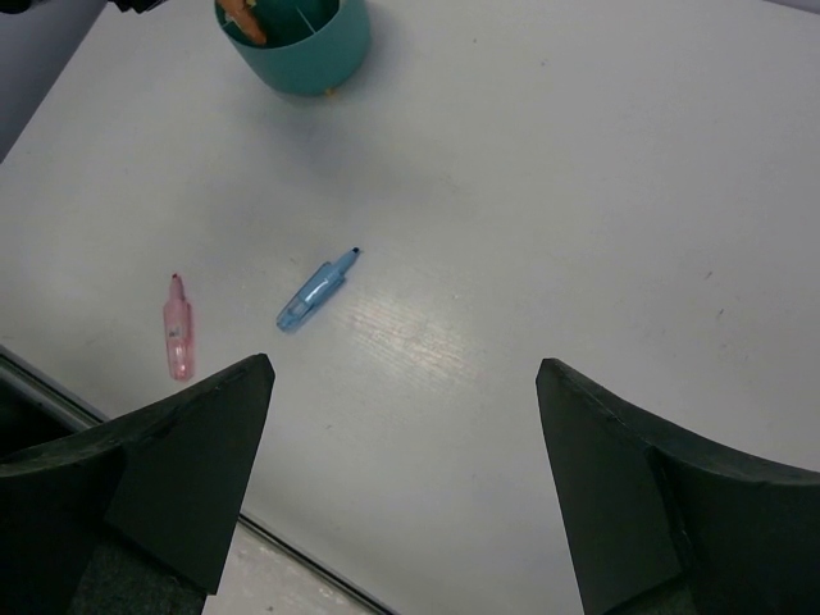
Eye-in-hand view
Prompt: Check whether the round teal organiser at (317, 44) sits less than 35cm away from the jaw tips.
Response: no

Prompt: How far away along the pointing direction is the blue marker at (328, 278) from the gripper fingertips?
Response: approximately 26.7cm

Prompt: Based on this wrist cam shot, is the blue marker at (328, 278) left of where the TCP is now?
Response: yes

